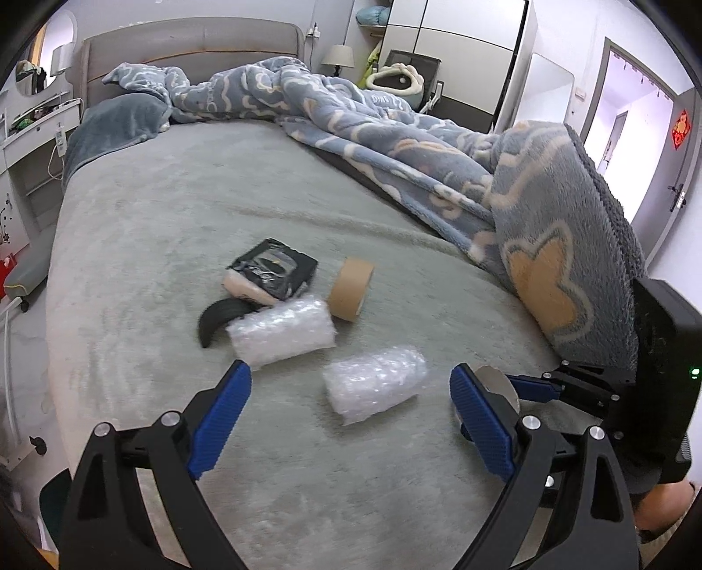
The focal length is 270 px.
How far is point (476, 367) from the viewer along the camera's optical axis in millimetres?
195

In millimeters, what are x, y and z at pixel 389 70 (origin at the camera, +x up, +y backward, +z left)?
(1557, -1427, -287)

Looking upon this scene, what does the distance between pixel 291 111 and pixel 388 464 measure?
821mm

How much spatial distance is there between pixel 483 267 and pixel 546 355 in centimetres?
12.8

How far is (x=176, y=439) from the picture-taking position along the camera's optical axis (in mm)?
60

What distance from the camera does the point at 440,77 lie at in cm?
144.3

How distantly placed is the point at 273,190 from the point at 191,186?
0.440 feet

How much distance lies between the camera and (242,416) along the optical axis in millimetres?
141

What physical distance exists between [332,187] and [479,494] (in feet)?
1.335

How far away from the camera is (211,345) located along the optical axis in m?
0.172

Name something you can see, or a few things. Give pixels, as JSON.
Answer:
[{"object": "doorway", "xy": [632, 127]}]

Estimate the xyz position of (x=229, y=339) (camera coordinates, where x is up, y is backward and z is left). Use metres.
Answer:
(-0.035, -0.179, 0.086)

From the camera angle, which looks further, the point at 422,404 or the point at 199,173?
the point at 199,173

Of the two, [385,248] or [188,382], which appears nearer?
[188,382]

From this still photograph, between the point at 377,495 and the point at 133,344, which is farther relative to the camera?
the point at 133,344

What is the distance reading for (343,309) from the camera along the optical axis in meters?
0.181

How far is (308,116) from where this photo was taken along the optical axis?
529 mm

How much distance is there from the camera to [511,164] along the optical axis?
0.248 meters
